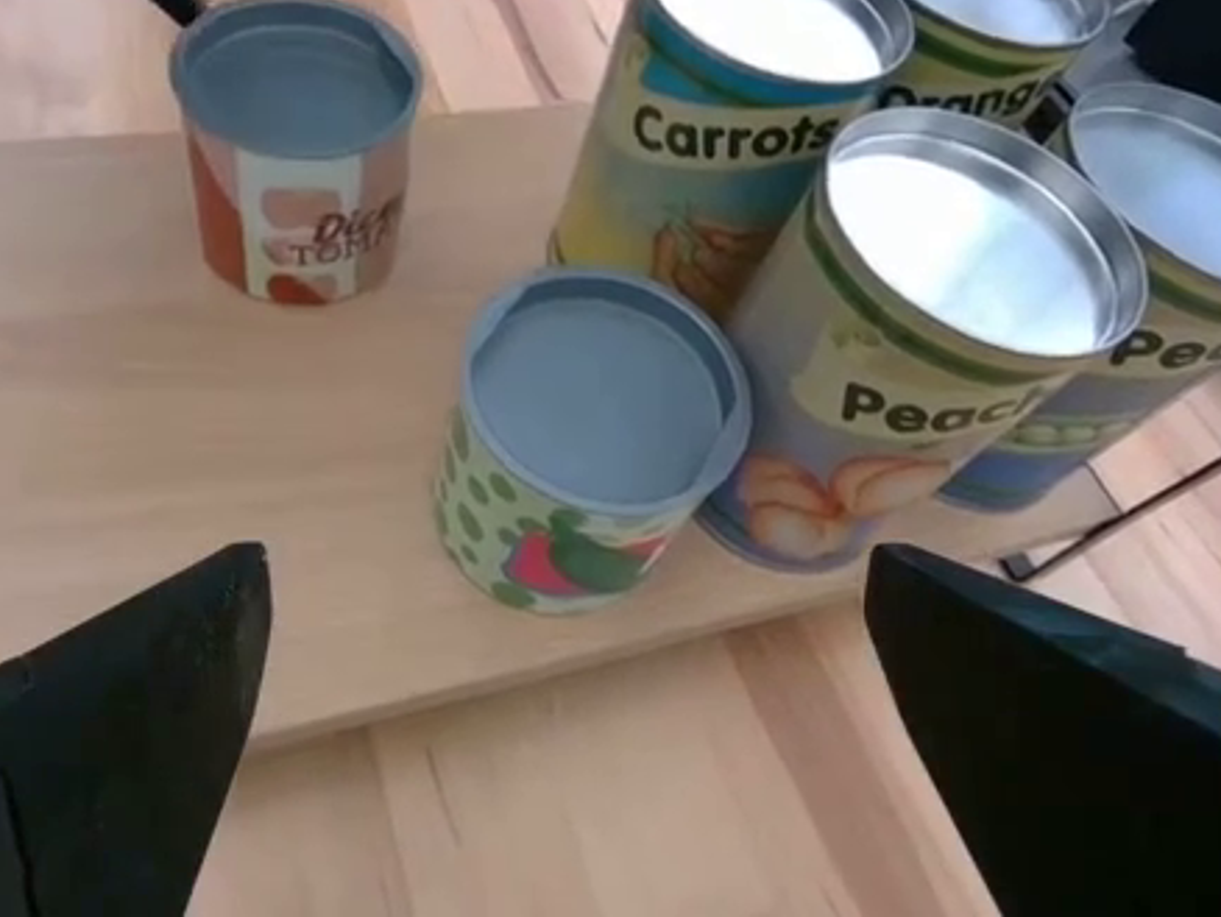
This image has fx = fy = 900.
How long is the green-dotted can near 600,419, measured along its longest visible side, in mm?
80 mm
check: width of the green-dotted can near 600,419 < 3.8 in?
Yes
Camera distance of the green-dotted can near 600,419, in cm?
19.3 cm
